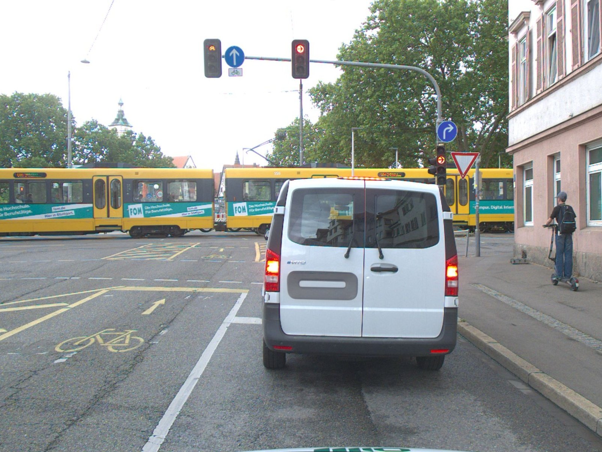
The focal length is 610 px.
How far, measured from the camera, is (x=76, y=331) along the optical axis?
8037mm

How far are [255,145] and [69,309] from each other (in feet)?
80.8

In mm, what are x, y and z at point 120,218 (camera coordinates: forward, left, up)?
(31218, 9114, 380)

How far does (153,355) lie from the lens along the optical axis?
675 centimetres

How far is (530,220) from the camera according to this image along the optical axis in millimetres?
18448

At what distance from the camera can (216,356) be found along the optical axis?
6.77 metres

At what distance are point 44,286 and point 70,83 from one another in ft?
124

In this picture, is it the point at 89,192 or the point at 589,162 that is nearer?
the point at 589,162

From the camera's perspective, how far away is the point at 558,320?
878 cm

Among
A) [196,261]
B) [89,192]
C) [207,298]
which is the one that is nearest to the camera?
[207,298]

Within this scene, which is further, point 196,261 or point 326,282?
point 196,261

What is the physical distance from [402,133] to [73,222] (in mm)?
22221

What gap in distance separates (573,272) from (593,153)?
3387 millimetres

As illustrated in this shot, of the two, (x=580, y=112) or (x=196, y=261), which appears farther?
(x=196, y=261)

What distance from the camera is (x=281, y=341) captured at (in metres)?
5.39

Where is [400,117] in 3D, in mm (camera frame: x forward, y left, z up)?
(41240, -6799, 7046)

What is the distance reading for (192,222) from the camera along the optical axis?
104 ft

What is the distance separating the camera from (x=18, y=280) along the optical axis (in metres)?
13.3

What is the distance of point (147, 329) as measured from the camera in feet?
27.2

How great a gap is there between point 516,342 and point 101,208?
27.2m

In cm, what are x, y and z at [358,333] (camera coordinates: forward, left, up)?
(544, -51, -92)

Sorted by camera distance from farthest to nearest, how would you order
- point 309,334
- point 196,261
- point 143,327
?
point 196,261 → point 143,327 → point 309,334

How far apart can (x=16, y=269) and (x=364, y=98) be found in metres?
30.6
